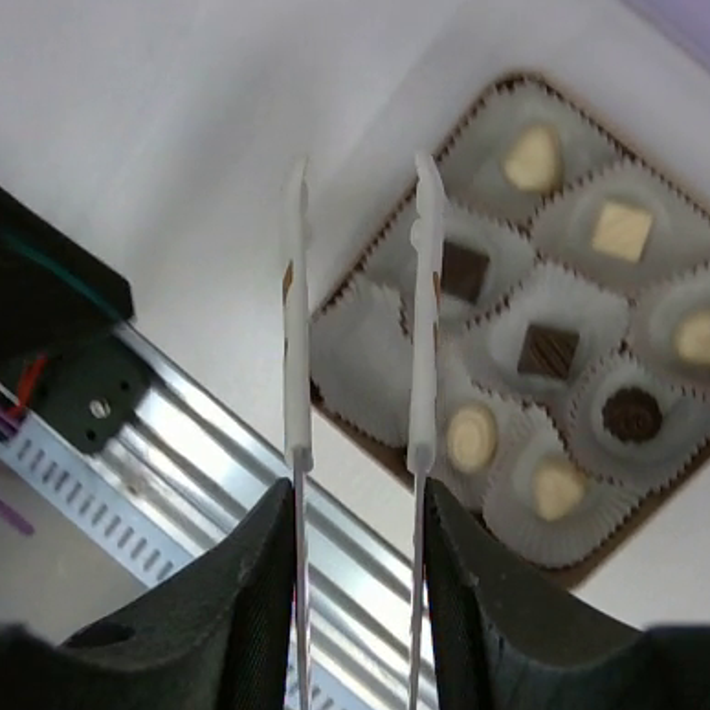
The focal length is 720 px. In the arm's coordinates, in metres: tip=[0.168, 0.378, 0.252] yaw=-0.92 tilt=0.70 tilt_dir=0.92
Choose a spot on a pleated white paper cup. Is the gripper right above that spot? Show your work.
Pleated white paper cup: at (360, 347)
Where the gripper would land: (456, 349)
Gap right in the picture ≈ -0.054 m
Gap up in the picture ≈ -0.003 m
Picture right, in the arm's axes = (cos(yaw), sin(yaw)) = (cos(-0.92), sin(-0.92)) = (0.606, -0.796)
Picture up, in the arm's axes = (-sin(yaw), cos(yaw)) = (0.796, 0.606)
Move = gap right × picture right + gap up × picture up = -0.054 × (0.606, -0.796) + (-0.003) × (0.796, 0.606) = (-0.035, 0.041) m
Goal = tip + move = (0.168, 0.378) + (-0.035, 0.041) = (0.133, 0.419) m
Distance to move = √((-0.035)² + 0.041²) = 0.054 m
Lined up (within 0.02 m)? 0.054 ≥ 0.02, so no
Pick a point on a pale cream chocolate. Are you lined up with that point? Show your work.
Pale cream chocolate: at (470, 435)
Where the gripper would land: (456, 349)
Gap right in the picture ≈ 0.007 m
Gap up in the picture ≈ -0.045 m
Picture right, in the arm's axes = (cos(yaw), sin(yaw)) = (cos(-0.92), sin(-0.92)) = (0.606, -0.796)
Picture up, in the arm's axes = (-sin(yaw), cos(yaw)) = (0.796, 0.606)
Move = gap right × picture right + gap up × picture up = 0.007 × (0.606, -0.796) + (-0.045) × (0.796, 0.606) = (-0.032, -0.033) m
Goal = tip + move = (0.168, 0.378) + (-0.032, -0.033) = (0.136, 0.345) m
Distance to move = √((-0.032)² + (-0.033)²) = 0.046 m
Lined up (within 0.02 m)? 0.046 ≥ 0.02, so no
